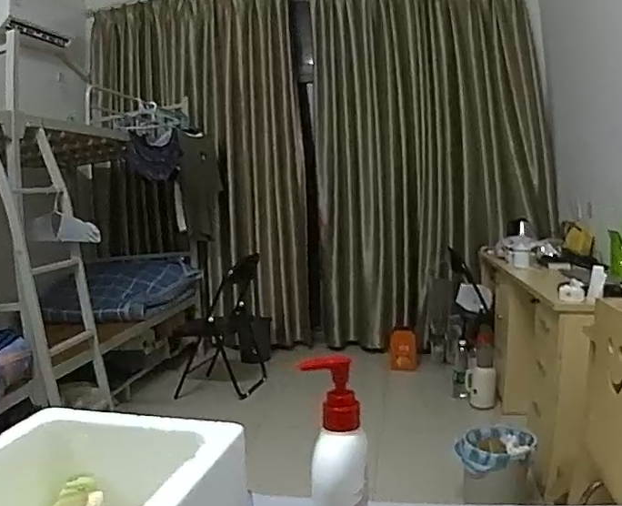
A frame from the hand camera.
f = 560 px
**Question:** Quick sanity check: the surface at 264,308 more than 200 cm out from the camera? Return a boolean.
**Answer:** true

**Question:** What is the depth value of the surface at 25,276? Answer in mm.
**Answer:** around 1782 mm

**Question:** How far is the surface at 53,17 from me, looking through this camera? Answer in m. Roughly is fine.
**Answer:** around 3.64 m

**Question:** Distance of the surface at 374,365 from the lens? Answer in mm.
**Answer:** around 3567 mm

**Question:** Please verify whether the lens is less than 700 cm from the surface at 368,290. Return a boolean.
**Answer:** true

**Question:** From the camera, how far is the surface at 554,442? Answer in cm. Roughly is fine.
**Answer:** around 169 cm

